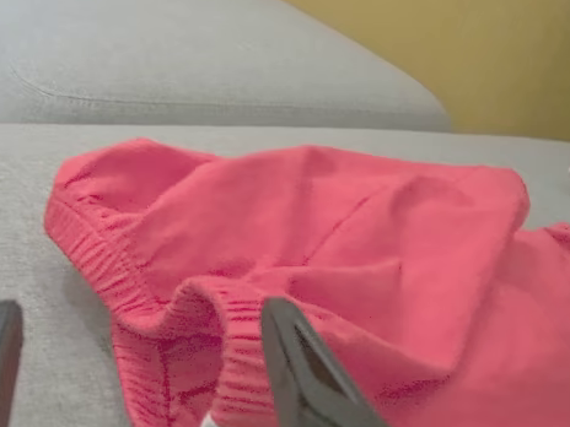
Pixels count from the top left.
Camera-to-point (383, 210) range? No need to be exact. 10in.
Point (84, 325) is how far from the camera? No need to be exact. 8in.
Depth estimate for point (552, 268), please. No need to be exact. 12in.
